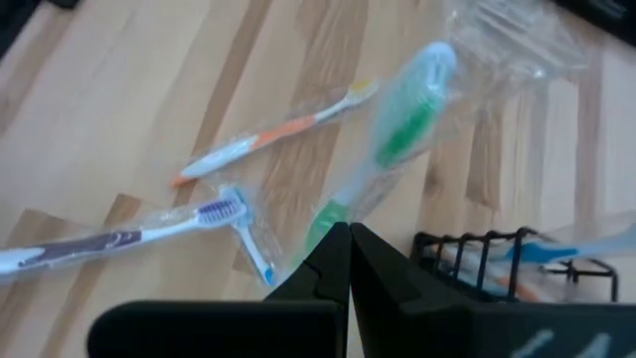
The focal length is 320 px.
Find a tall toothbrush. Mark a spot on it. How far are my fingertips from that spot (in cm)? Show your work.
Where the fingertips would meet: at (348, 235), depth ≈ 10.9 cm
Tall toothbrush: at (363, 89), depth ≈ 28.4 cm
Ahead = object depth − fingertip depth = 28.4 − 10.9 = 17.5 cm
Right of the fingertips ≈ 3.0 cm
Down from the fingertips ≈ -9.8 cm
Straight-line distance = √(ahead² + right² + down²) = √(17.5² + 3.0² + (-9.8)²) = 20.3 cm
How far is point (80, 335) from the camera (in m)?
0.191
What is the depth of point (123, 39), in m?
0.236
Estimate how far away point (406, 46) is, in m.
0.313
